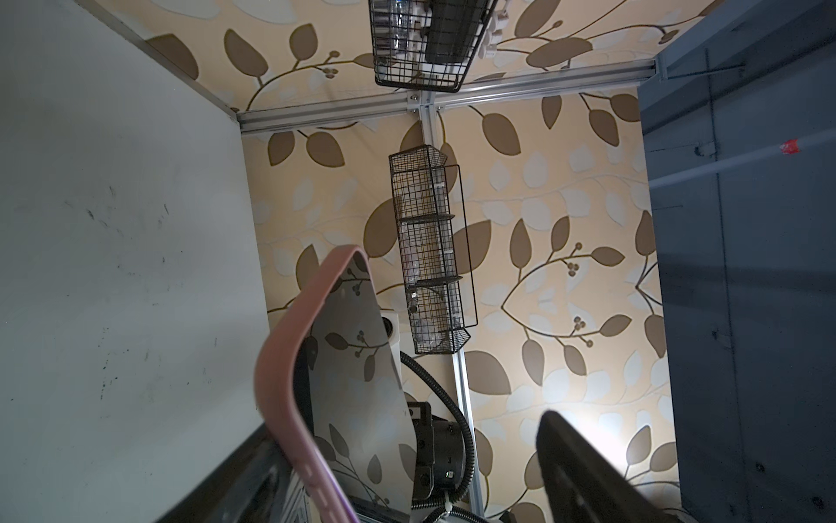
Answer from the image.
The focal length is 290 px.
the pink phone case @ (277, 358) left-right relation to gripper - left
